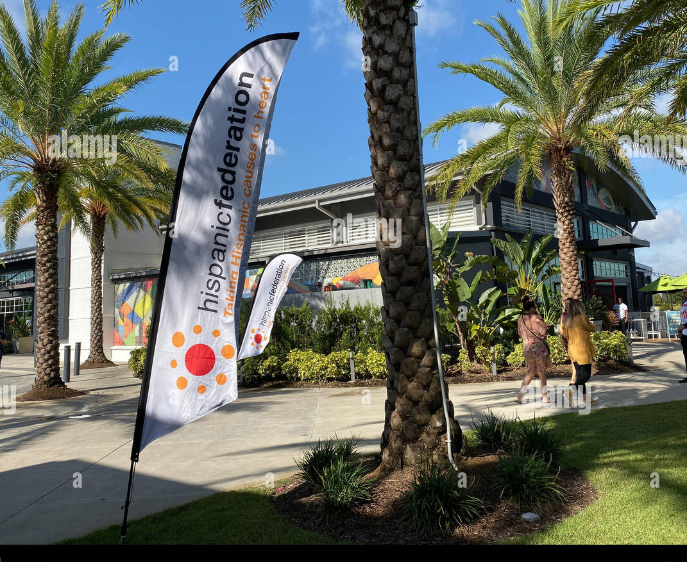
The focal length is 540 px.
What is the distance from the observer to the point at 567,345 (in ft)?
28.3

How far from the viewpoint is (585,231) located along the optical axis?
24.5 m

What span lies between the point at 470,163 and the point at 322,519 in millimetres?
11745

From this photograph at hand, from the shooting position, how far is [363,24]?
528 cm

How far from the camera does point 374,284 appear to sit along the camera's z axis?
1791 centimetres

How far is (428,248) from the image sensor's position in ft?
16.1

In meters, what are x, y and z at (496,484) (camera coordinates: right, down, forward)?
(1.34, 1.78, 4.74)

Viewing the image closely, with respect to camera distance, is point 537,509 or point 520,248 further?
point 520,248

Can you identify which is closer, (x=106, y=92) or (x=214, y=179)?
(x=214, y=179)

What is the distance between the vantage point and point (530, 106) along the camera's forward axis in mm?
13611

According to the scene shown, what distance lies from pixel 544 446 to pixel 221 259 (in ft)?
11.6

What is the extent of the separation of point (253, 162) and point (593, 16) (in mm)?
8350

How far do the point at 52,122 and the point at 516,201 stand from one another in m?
14.0

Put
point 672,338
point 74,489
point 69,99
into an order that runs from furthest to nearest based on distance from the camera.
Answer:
point 672,338 > point 69,99 > point 74,489

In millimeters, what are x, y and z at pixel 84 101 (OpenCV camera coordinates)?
(-6312, -4394, 13348)

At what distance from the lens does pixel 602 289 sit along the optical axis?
2557cm

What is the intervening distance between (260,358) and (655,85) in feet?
36.9

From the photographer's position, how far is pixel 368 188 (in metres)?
20.0

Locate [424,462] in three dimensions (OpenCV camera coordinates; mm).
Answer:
(731, 1633, 4896)
